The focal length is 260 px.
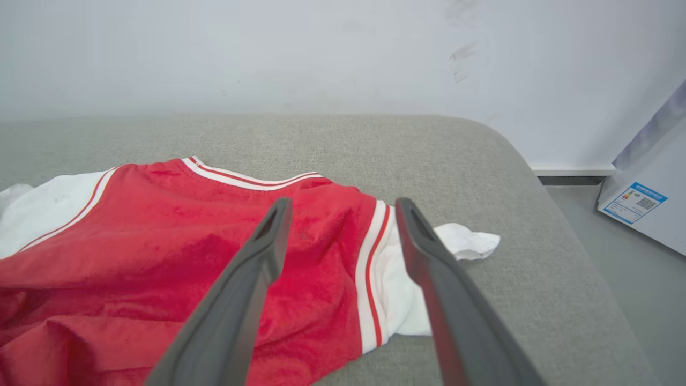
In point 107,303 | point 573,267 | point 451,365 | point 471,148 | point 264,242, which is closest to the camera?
point 451,365

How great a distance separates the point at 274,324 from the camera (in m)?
0.164

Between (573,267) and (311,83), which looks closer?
(573,267)

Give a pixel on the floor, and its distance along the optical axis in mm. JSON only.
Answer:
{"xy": [632, 286], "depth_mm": 550}

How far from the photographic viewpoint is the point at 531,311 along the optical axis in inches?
7.74

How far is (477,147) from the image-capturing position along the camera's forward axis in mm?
334

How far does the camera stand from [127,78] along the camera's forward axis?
1.725 feet

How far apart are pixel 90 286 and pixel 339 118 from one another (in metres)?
0.318

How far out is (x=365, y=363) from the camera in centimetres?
17.1

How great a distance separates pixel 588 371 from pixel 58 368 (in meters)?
0.331

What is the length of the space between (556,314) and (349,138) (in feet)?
0.868

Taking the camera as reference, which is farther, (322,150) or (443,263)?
(322,150)

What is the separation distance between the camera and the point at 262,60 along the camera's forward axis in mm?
507

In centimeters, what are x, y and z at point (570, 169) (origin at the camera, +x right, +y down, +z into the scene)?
(63.6, -5.9, 70.9)

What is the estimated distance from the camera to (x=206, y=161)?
0.973 feet

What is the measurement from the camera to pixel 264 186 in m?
0.264

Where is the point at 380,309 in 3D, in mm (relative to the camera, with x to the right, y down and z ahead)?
(27, 83, 182)

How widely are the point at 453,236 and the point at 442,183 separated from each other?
10.2 cm
